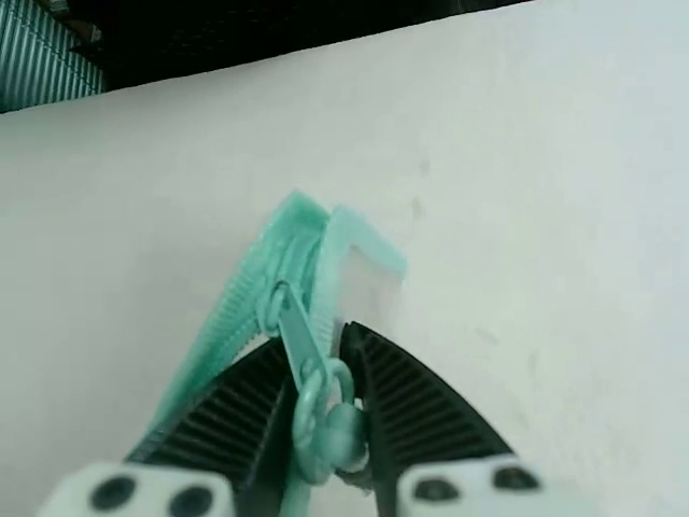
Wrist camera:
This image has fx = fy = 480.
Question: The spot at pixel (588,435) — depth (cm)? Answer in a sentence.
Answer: I'd estimate 29.3 cm.

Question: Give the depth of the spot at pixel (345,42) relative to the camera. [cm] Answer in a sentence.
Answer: I'd say 41.3 cm.

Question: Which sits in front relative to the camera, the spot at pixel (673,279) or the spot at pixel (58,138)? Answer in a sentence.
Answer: It's the spot at pixel (673,279).

